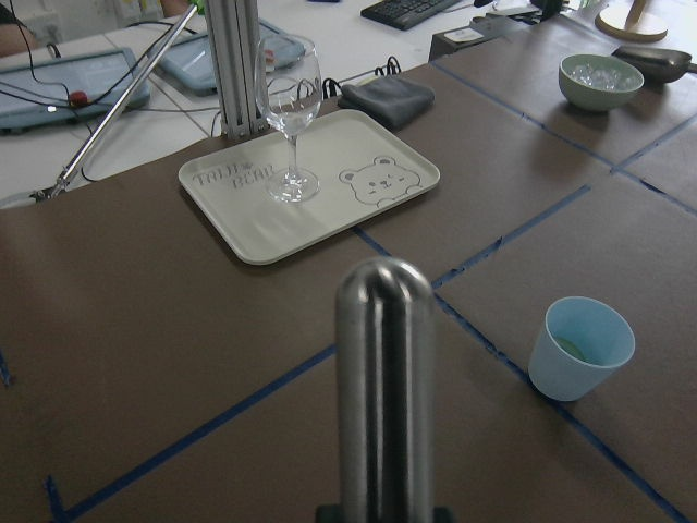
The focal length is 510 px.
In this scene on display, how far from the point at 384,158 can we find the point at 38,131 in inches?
25.58

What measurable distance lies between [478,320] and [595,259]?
186mm

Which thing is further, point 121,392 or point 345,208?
point 345,208

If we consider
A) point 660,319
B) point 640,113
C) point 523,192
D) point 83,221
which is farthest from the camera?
point 640,113

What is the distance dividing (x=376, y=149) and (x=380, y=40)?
0.614 m

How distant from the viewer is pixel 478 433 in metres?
0.464

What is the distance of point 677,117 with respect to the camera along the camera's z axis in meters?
0.855

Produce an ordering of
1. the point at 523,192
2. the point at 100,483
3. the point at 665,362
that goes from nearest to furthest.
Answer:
1. the point at 100,483
2. the point at 665,362
3. the point at 523,192

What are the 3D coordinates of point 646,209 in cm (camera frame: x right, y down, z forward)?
(40.2, -7.4, 68.4)

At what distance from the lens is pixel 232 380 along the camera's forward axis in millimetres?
485

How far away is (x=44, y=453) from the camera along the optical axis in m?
0.430

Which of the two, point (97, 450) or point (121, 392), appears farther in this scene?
point (121, 392)

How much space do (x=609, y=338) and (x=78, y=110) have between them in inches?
36.72

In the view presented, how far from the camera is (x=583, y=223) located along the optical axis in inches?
26.00

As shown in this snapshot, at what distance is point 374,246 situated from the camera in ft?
2.021

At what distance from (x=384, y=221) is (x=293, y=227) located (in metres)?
0.117

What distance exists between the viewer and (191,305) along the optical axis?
54.4 cm

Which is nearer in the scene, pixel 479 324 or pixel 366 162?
pixel 479 324

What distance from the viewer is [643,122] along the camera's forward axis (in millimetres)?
836

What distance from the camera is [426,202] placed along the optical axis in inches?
26.58

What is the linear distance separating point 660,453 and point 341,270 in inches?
14.11

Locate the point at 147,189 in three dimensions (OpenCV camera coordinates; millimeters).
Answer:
(-266, -99, 668)

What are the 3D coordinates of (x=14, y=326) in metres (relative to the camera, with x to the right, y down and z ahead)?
(-0.341, 0.063, 0.515)
